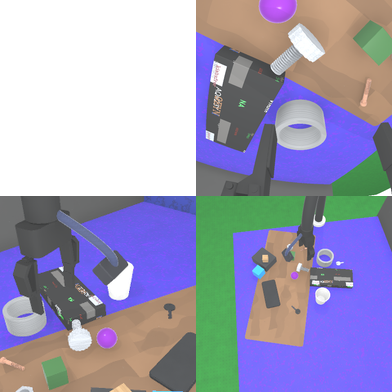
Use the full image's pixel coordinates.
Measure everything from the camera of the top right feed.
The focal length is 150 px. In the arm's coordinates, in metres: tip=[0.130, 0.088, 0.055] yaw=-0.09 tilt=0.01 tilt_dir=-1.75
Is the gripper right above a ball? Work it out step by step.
Ball: pixel (277, 10)
Where the gripper would land: (316, 60)
Error right in the image: about -0.047 m
Error up in the image: about 0.079 m
Image right, in the arm's axes = (cos(yaw), sin(yaw)) = (cos(-0.09), sin(-0.09)) = (0.996, -0.090)
Image up, in the arm's axes = (-sin(yaw), cos(yaw)) = (0.090, 0.996)
Move = error right * image right + error up * image up = -0.047 * (0.996, -0.090) + 0.079 * (0.090, 0.996) = (-0.040, 0.083) m
Goal = tip + move = (0.130, 0.088) + (-0.040, 0.083) = (0.090, 0.171) m
Distance to move = sqrt((-0.040)^2 + 0.083^2) = 0.092 m
Lined up (within 0.02 m)? 0.092 >= 0.02, so no
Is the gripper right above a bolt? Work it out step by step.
Bolt: pixel (303, 47)
Where the gripper would land: (316, 60)
Error right in the image: about -0.022 m
Error up in the image: about 0.039 m
Image right, in the arm's axes = (cos(yaw), sin(yaw)) = (cos(-0.09), sin(-0.09)) = (0.996, -0.090)
Image up, in the arm's axes = (-sin(yaw), cos(yaw)) = (0.090, 0.996)
Move = error right * image right + error up * image up = -0.022 * (0.996, -0.090) + 0.039 * (0.090, 0.996) = (-0.018, 0.041) m
Goal = tip + move = (0.130, 0.088) + (-0.018, 0.041) = (0.112, 0.129) m
Distance to move = sqrt((-0.018)^2 + 0.041^2) = 0.045 m
Lined up (within 0.02 m)? 0.045 >= 0.02, so no
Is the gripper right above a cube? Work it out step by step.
Cube: pixel (375, 42)
Where the gripper would land: (316, 60)
Error right in the image: about 0.066 m
Error up in the image: about 0.049 m
Image right, in the arm's axes = (cos(yaw), sin(yaw)) = (cos(-0.09), sin(-0.09)) = (0.996, -0.090)
Image up, in the arm's axes = (-sin(yaw), cos(yaw)) = (0.090, 0.996)
Move = error right * image right + error up * image up = 0.066 * (0.996, -0.090) + 0.049 * (0.090, 0.996) = (0.070, 0.043) m
Goal = tip + move = (0.130, 0.088) + (0.070, 0.043) = (0.200, 0.131) m
Distance to move = sqrt(0.070^2 + 0.043^2) = 0.082 m
Lined up (within 0.02 m)? 0.082 >= 0.02, so no
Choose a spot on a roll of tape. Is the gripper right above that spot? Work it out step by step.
Roll of tape: pixel (300, 116)
Where the gripper would land: (316, 60)
Error right in the image: about -0.022 m
Error up in the image: about -0.077 m
Image right, in the arm's axes = (cos(yaw), sin(yaw)) = (cos(-0.09), sin(-0.09)) = (0.996, -0.090)
Image up, in the arm's axes = (-sin(yaw), cos(yaw)) = (0.090, 0.996)
Move = error right * image right + error up * image up = -0.022 * (0.996, -0.090) + (-0.077) * (0.090, 0.996) = (-0.029, -0.075) m
Goal = tip + move = (0.130, 0.088) + (-0.029, -0.075) = (0.101, 0.013) m
Distance to move = sqrt((-0.029)^2 + (-0.075)^2) = 0.080 m
Lined up (within 0.02 m)? 0.080 >= 0.02, so no
